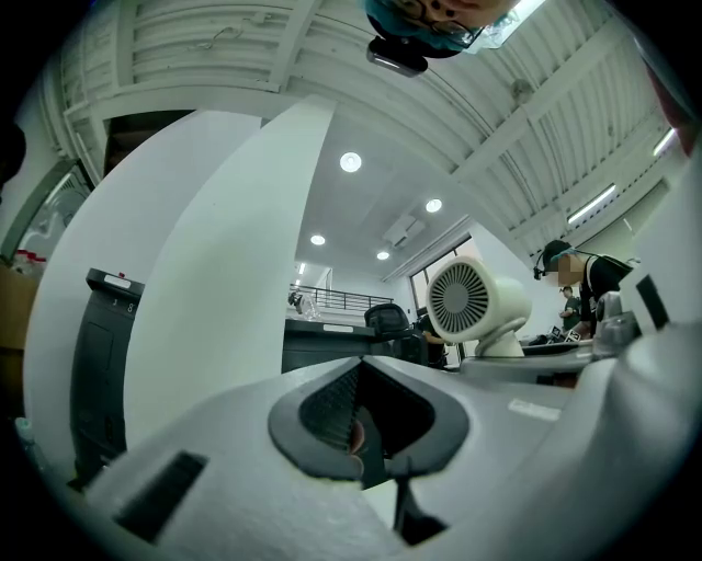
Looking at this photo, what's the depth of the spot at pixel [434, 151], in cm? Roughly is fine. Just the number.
137
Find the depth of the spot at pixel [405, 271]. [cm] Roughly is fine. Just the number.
691
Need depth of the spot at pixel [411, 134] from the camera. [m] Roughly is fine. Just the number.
1.24
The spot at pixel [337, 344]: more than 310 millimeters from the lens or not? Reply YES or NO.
YES
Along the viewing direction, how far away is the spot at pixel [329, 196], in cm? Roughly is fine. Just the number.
458
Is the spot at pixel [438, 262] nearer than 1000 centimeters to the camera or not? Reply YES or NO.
YES
